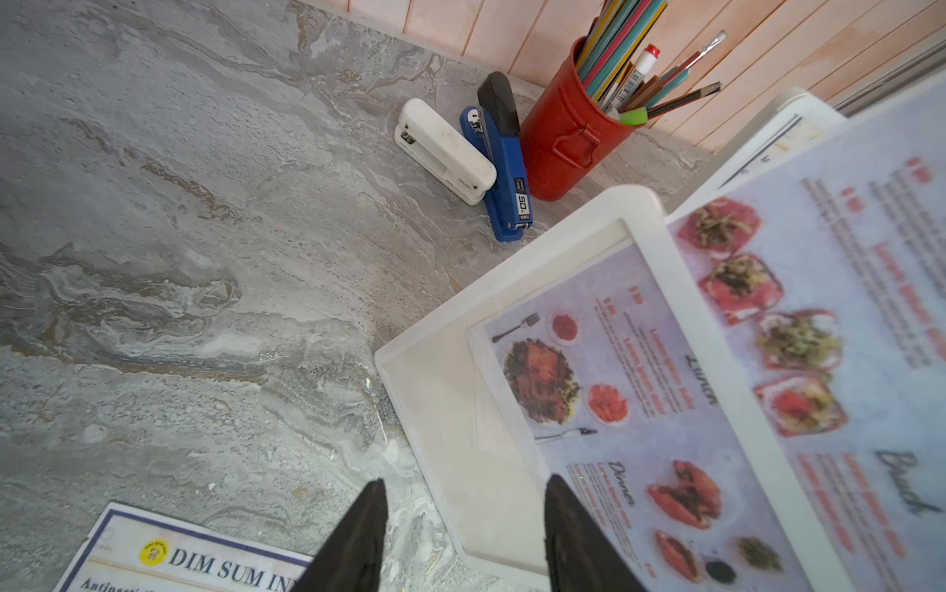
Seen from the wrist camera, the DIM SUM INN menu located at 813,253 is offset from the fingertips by 9.0 cm to the right.
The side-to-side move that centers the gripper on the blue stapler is 2.6 cm to the right.
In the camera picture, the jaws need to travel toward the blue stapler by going up.
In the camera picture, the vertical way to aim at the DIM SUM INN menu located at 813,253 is up.
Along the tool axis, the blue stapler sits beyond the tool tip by 30.4 cm.
